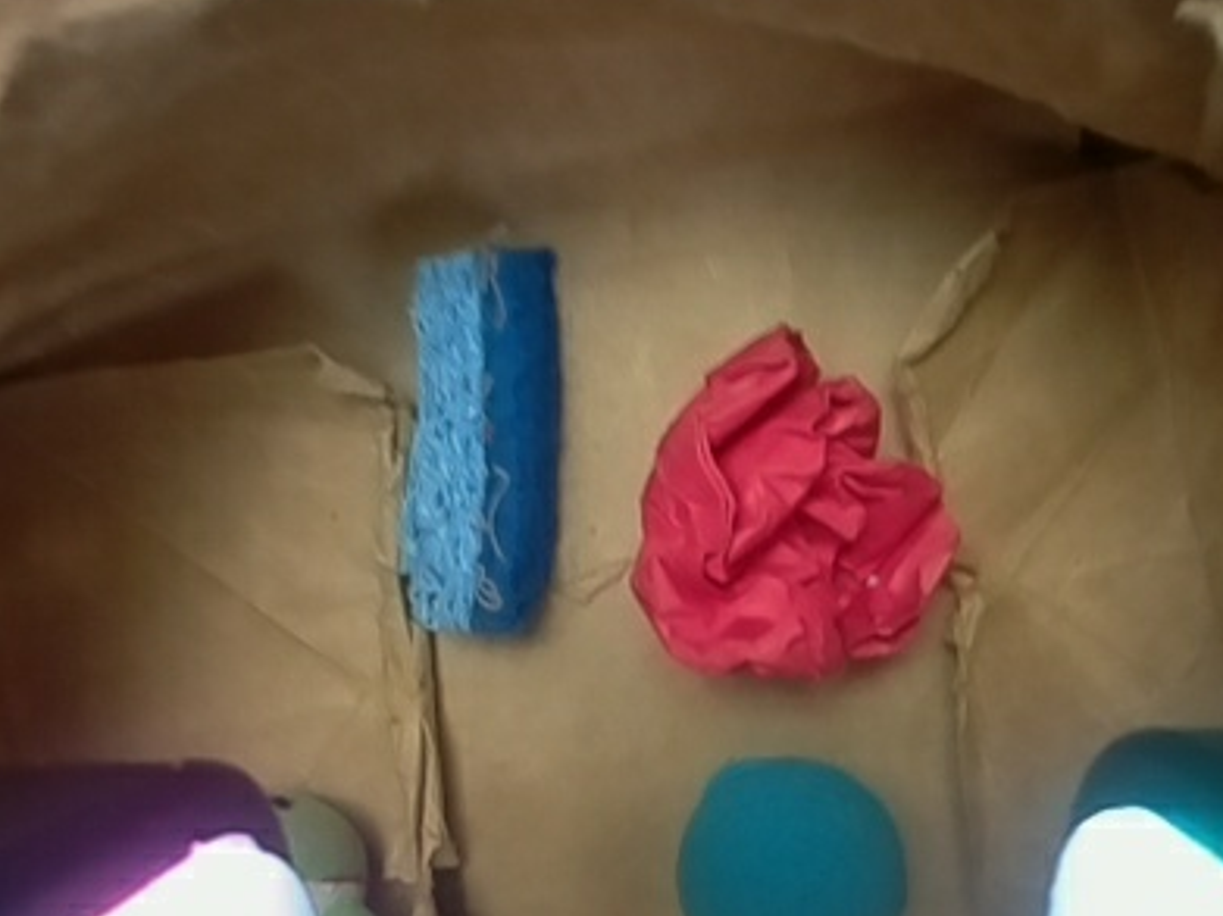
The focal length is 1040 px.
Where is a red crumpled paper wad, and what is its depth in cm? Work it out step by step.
Position in the image: (796, 514)
Opposite edges: (663, 437), (910, 635)
Apparent span = √((910 - 663)² + (635 - 437)²) = 317 px
Real span ≈ 5.4 cm
Depth = focal length · real span / apparent span = 1040 · 5.4 / 317 = 17.7 cm
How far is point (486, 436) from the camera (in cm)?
18.1
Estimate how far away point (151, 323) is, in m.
0.205
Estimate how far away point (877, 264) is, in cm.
20.2
